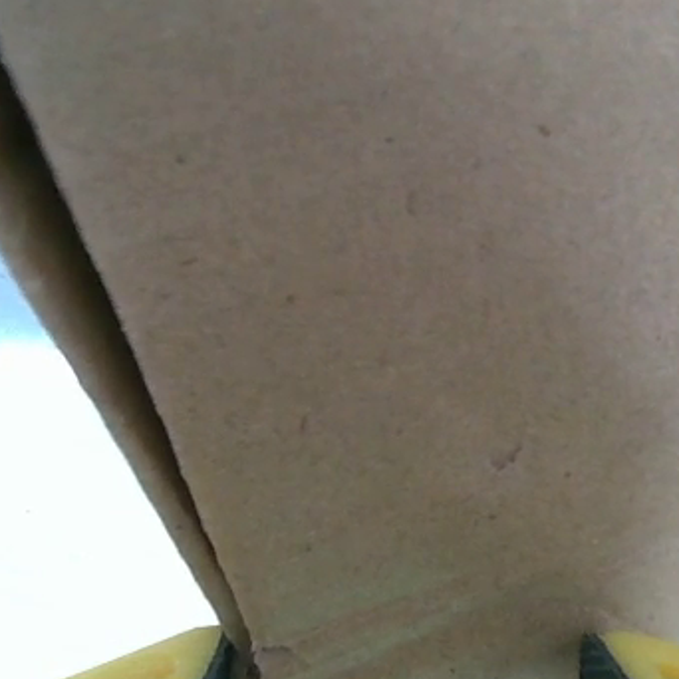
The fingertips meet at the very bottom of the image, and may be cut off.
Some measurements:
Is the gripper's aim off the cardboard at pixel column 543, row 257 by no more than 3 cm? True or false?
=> False
